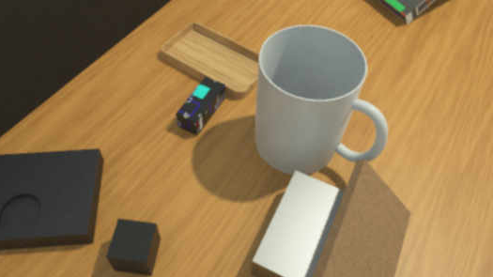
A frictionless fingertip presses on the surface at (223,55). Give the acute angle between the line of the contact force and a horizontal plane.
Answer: Roughly 90°.
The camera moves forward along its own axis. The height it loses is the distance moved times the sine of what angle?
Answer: Roughly 55°.
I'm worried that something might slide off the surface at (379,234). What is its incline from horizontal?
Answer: Roughly 42°.
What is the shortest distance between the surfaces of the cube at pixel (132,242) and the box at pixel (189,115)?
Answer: Roughly 5in.
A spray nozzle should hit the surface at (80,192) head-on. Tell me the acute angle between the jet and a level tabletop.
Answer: Roughly 90°.
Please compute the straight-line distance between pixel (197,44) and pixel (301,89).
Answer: Roughly 6in.
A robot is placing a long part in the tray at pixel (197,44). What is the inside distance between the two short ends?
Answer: Roughly 5in.
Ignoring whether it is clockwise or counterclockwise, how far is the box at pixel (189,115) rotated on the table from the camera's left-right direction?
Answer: Roughly 63°.
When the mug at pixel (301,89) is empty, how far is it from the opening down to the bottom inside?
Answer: Roughly 5in.
